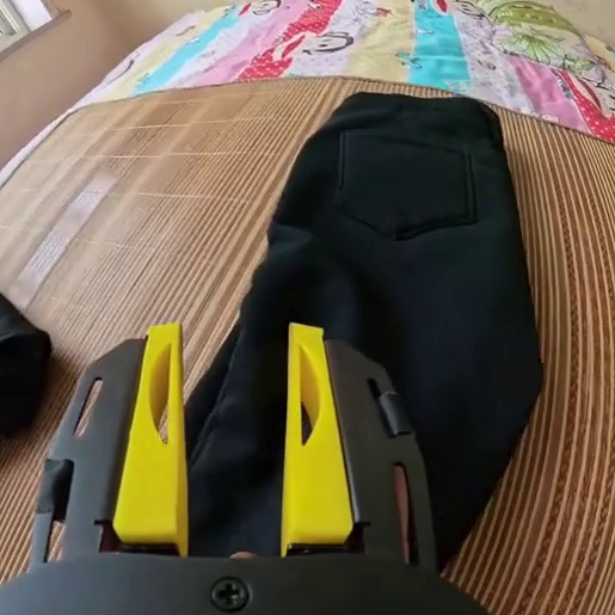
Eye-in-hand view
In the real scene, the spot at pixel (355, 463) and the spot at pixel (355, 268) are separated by 165 millimetres, point to point.
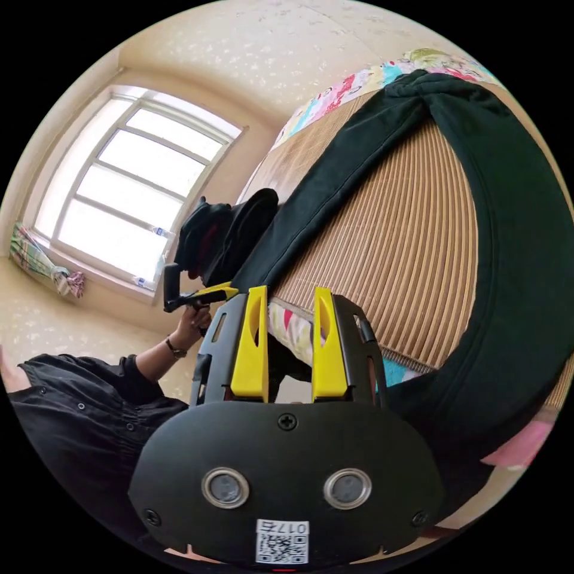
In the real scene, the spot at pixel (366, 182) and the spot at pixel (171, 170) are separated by 1546 millimetres, point to point.
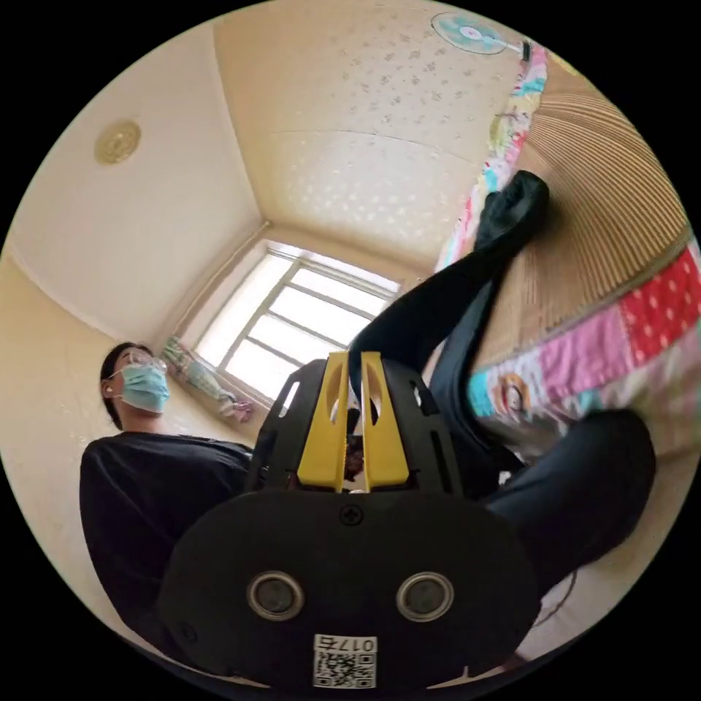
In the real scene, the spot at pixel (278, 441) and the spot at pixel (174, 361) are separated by 2383 millimetres, point to point.
